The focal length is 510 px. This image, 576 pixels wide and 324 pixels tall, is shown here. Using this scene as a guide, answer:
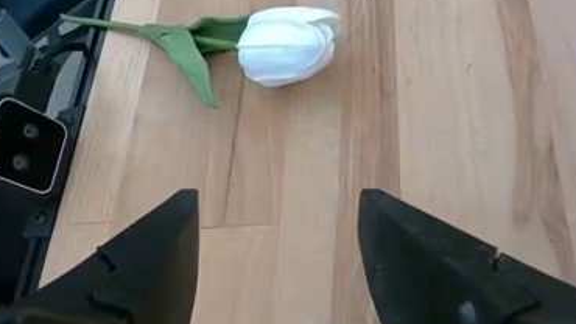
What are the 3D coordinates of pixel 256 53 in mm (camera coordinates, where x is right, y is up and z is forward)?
(-13, 43, 198)

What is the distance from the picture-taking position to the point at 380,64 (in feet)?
0.670

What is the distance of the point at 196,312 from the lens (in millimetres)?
201

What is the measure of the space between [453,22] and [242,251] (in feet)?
0.394

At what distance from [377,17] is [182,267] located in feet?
0.525

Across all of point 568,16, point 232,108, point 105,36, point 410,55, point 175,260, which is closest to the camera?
point 175,260

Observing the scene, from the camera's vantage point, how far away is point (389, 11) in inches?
8.34

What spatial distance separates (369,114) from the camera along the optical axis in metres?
0.198

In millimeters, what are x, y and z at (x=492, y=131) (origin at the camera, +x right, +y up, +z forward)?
(67, 10, 175)

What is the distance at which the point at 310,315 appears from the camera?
18.0 centimetres

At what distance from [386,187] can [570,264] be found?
0.058 metres

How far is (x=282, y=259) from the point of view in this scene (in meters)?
0.193

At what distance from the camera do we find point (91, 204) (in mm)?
253

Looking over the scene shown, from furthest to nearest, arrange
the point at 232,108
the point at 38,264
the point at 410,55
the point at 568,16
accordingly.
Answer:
the point at 38,264 > the point at 232,108 > the point at 410,55 > the point at 568,16

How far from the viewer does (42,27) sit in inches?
39.83

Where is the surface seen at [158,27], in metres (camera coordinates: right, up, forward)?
(-0.073, 0.075, 0.271)

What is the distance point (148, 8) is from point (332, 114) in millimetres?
155

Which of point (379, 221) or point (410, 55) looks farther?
point (410, 55)

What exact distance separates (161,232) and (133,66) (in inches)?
8.73

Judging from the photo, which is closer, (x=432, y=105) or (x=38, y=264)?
(x=432, y=105)

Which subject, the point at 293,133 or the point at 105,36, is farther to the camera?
the point at 105,36

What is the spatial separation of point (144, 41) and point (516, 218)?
214 millimetres

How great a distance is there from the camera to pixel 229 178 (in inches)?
8.57
